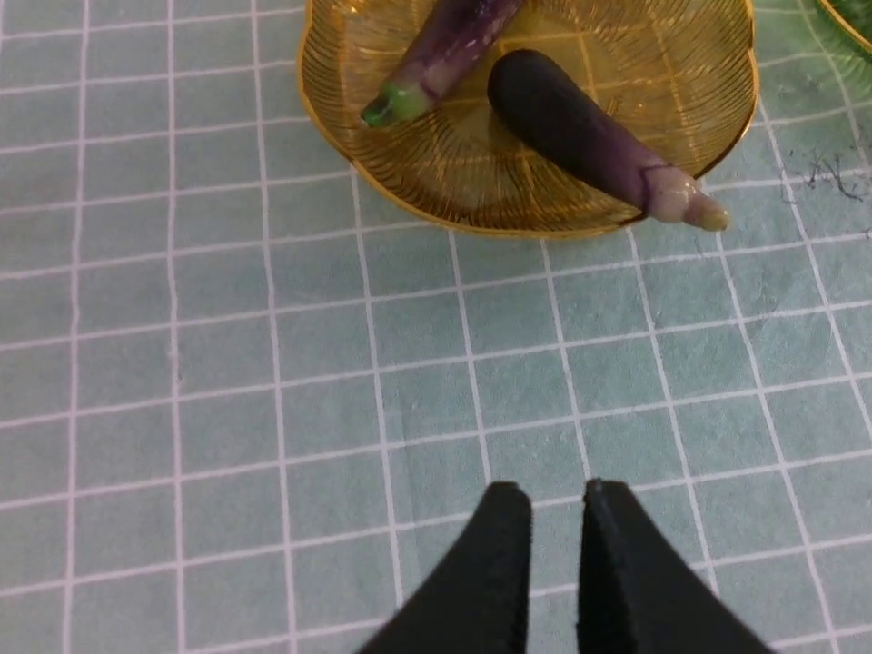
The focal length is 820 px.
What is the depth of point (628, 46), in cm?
49.2
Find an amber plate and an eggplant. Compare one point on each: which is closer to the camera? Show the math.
Amber plate: at (658, 53), depth ≈ 49.0 cm
Eggplant: at (540, 103), depth ≈ 41.6 cm
Compare the depths: 41.6 < 49.0
Answer: eggplant
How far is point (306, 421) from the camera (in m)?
0.399
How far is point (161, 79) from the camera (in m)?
0.468
